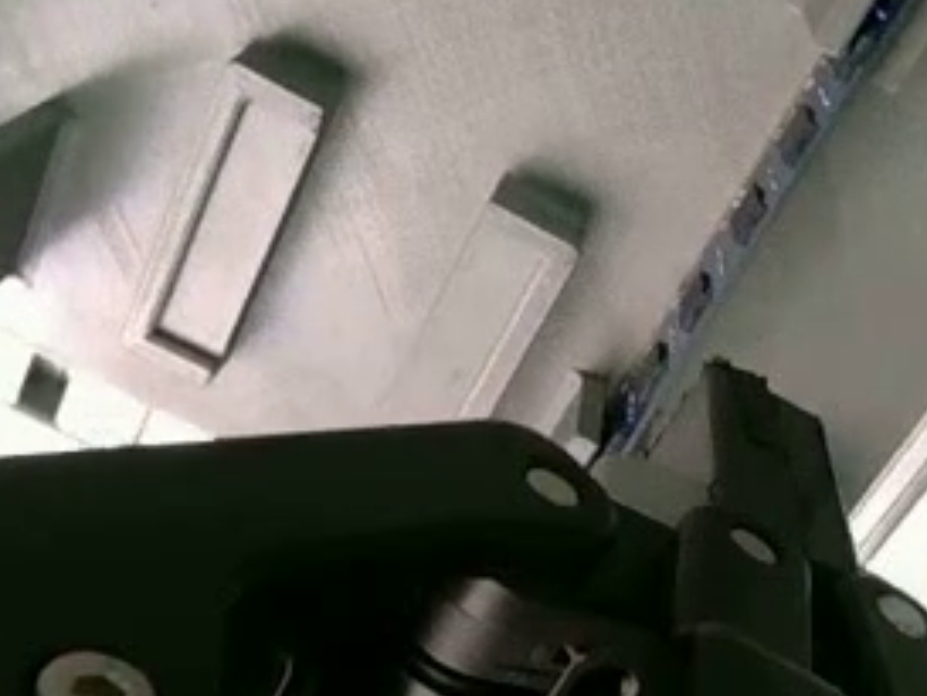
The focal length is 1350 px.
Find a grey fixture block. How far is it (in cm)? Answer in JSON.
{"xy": [276, 100], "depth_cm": 21.7}
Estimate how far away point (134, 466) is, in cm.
9.4
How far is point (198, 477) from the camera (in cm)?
9.6
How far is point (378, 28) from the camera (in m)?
0.221
